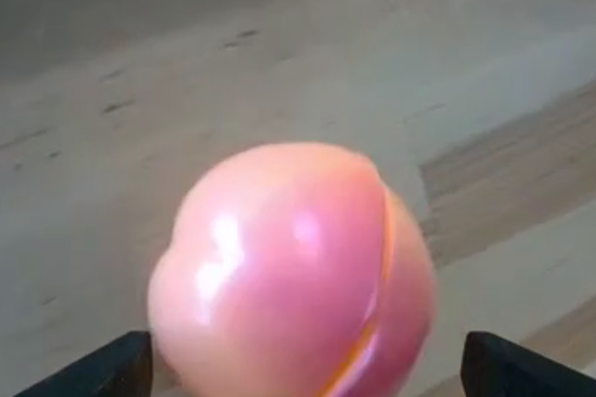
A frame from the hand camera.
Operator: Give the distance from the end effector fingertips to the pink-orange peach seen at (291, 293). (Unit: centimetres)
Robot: 2.1
